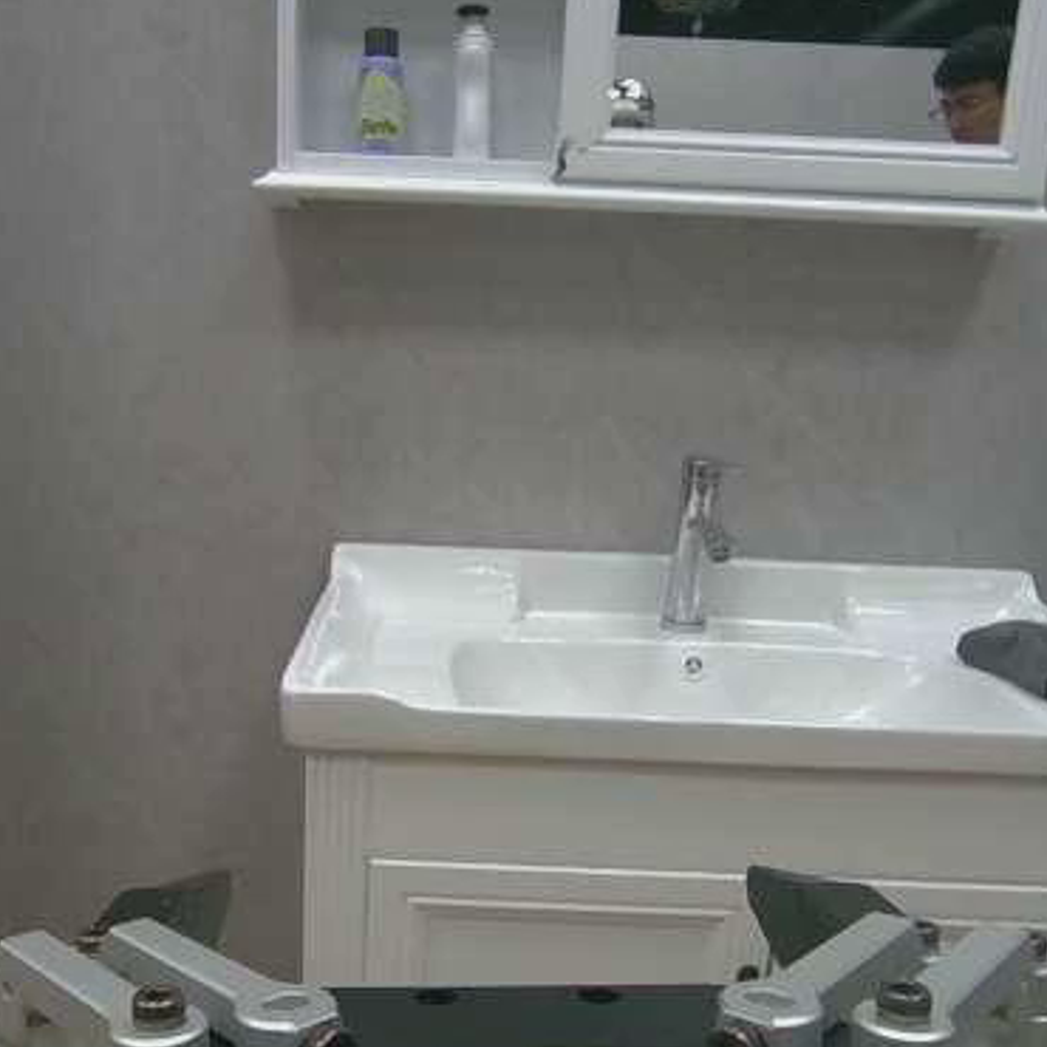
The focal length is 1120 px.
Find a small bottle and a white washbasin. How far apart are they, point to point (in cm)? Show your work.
Small bottle: pixel (471, 41), depth ≈ 107.4 cm
White washbasin: pixel (434, 649), depth ≈ 111.5 cm
Gap across the image ≈ 59.3 cm
Depth gap = 111.5 - 107.4 = 4.1 cm
Total distance = sqrt(gap across the image^2 + depth gap^2) = sqrt(59.3^2 + 4.1^2) = 59.4 cm
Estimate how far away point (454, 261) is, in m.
1.184
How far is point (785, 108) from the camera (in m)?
1.078
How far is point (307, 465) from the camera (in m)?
1.240
